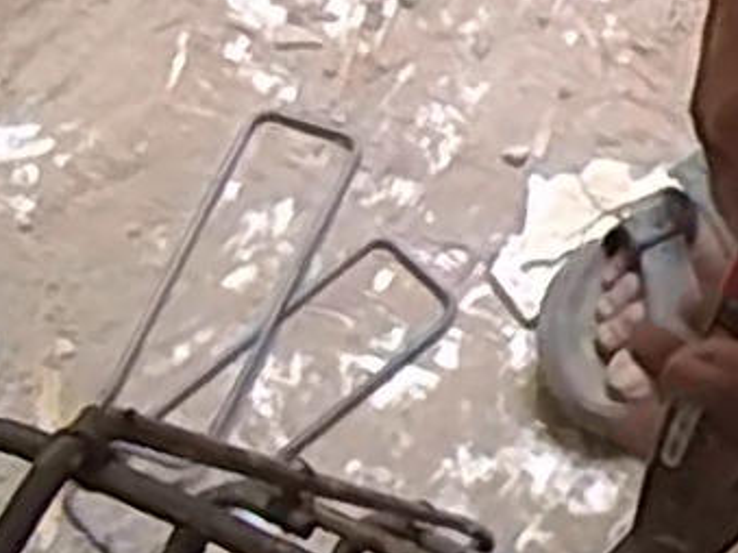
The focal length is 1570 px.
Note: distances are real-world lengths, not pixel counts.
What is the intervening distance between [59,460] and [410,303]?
0.59 meters

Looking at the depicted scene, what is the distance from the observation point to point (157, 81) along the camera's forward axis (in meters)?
1.01

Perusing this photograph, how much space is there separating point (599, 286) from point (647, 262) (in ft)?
0.10

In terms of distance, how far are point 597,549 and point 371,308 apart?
198 mm

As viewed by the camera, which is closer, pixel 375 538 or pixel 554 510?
pixel 375 538

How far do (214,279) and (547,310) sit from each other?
7.97 inches

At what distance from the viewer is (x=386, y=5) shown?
103.0 cm

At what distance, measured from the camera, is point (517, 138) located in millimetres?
967

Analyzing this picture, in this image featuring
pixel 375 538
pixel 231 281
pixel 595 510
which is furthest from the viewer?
pixel 231 281

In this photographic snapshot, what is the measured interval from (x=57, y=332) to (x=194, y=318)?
80 millimetres

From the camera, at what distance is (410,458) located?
870 mm

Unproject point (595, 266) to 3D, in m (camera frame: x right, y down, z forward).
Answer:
(0.125, -0.005, 0.868)

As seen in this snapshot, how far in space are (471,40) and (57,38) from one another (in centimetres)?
26.7

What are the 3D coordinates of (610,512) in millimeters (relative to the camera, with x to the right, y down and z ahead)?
(131, 128, 840)

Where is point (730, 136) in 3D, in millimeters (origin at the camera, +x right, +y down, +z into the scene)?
(97, -38, 420)

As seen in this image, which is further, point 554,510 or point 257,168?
point 257,168

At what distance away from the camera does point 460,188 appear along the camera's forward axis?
956 mm

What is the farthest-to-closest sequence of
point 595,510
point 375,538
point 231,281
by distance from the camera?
point 231,281 > point 595,510 > point 375,538

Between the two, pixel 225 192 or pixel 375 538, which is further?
pixel 225 192

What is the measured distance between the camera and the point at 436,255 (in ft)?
3.06

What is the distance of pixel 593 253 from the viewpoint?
34.34 inches

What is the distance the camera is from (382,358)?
35.55 inches

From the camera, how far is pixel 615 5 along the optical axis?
1010 millimetres
